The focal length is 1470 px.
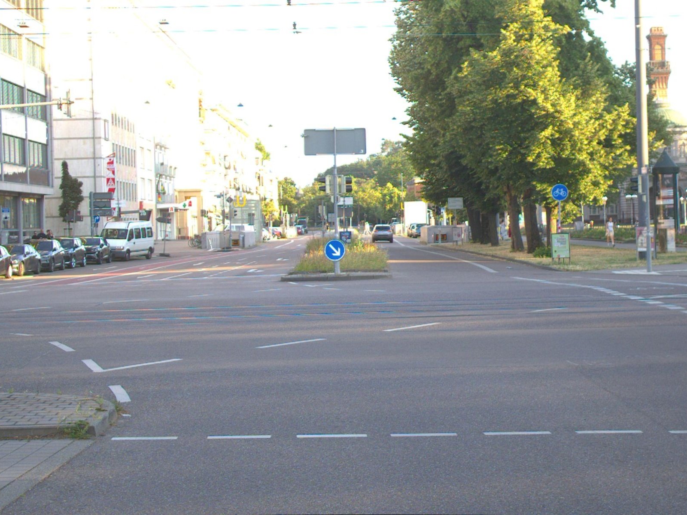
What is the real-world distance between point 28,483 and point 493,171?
67913mm

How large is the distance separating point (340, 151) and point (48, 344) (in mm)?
28167

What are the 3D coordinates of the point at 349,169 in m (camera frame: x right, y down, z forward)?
(0.19, -2.80, 47.28)

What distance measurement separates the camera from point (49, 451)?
1043 centimetres

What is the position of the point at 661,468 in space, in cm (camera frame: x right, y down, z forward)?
(208, 137, 957)

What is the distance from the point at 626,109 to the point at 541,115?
3.76 m

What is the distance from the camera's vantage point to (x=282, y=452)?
10.4m

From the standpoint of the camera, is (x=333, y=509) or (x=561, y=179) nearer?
(x=333, y=509)

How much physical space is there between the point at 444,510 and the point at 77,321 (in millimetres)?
17341

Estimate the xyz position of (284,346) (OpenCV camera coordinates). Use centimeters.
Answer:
(-76, 113, 1876)

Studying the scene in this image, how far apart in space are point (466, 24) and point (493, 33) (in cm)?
136

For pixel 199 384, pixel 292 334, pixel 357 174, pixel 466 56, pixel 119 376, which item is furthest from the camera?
pixel 466 56

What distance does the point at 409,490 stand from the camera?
351 inches

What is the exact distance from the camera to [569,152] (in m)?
61.6

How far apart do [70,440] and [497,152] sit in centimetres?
6516

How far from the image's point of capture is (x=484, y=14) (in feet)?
222

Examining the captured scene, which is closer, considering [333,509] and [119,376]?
[333,509]

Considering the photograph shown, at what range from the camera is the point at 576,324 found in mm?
21586

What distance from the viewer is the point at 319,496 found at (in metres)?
8.77

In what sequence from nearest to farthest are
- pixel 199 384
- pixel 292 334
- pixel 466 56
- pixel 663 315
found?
pixel 199 384 < pixel 292 334 < pixel 663 315 < pixel 466 56

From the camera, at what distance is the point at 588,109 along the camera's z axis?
59.1m

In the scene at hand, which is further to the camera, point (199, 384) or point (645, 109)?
point (645, 109)

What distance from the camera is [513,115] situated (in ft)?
200
